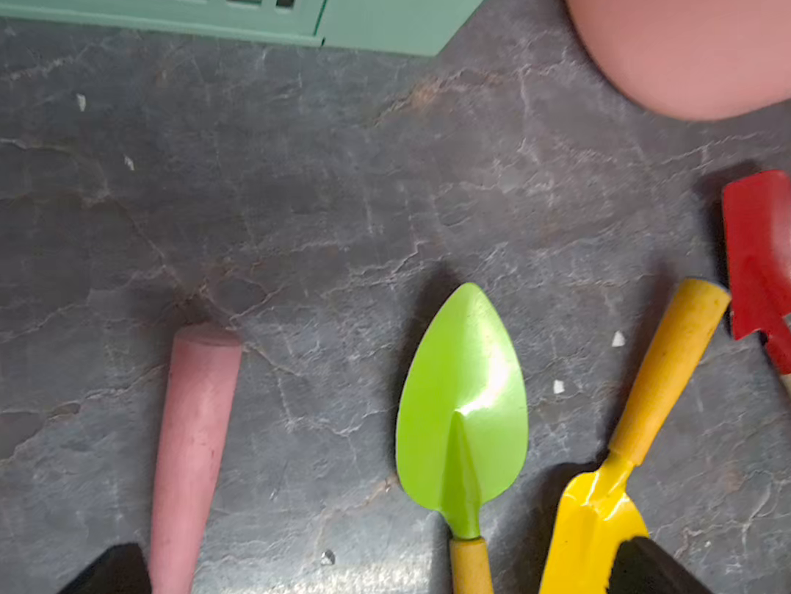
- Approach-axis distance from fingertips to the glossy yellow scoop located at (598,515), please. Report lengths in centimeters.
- 12.1 centimeters.
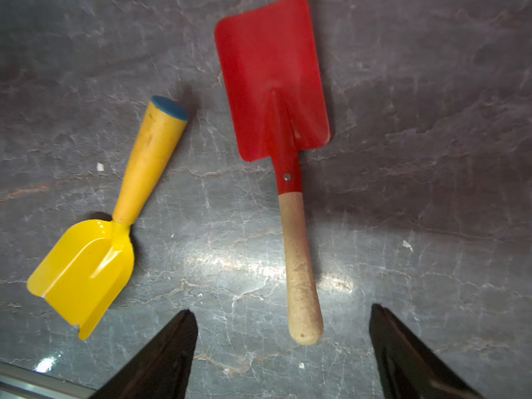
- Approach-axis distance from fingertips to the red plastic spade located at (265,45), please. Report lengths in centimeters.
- 11.7 centimeters.
